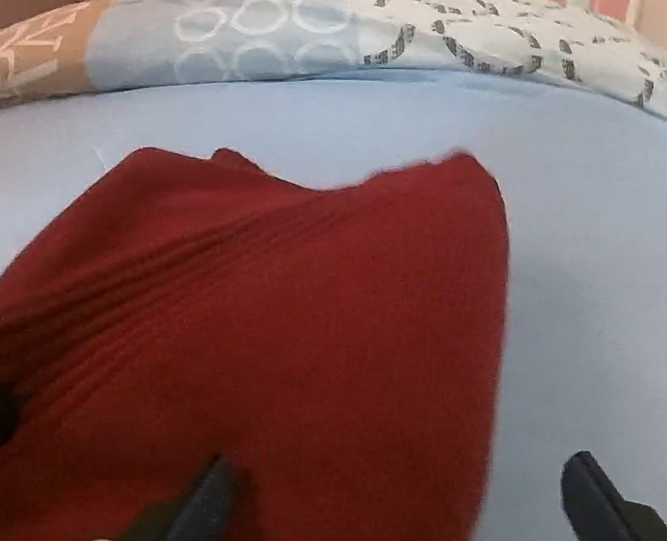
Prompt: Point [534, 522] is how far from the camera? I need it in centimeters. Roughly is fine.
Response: 14cm

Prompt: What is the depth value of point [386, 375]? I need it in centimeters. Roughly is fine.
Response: 12cm

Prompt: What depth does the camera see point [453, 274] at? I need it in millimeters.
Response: 148mm

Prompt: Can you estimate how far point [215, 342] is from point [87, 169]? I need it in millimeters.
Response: 373mm

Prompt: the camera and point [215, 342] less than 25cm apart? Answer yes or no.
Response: Yes

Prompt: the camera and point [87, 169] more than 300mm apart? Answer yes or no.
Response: Yes

